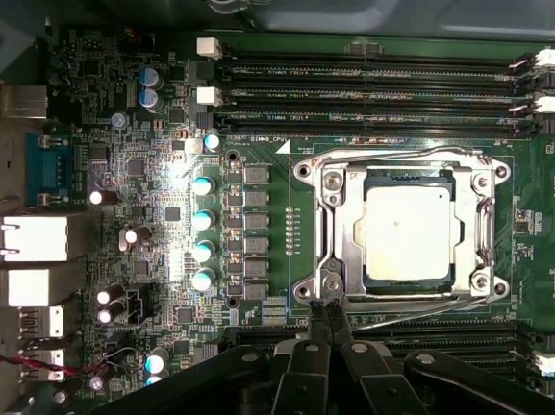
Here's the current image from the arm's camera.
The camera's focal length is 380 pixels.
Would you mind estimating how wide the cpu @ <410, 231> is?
To grasp the cpu @ <410, 231>, the gripper must open about 4.3cm.

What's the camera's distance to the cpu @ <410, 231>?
The cpu @ <410, 231> sits 17.4cm from the camera.

